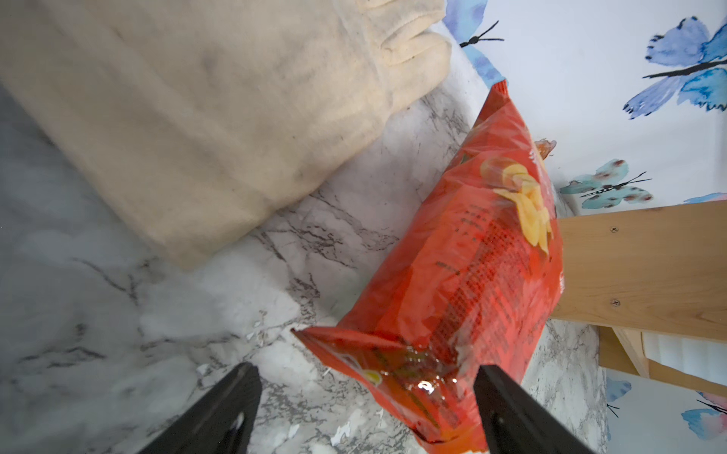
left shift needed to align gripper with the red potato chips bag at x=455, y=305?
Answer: Nope.
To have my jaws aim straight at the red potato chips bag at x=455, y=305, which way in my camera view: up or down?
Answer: Up.
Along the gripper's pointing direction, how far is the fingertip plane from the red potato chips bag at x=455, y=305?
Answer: 0.015 metres.
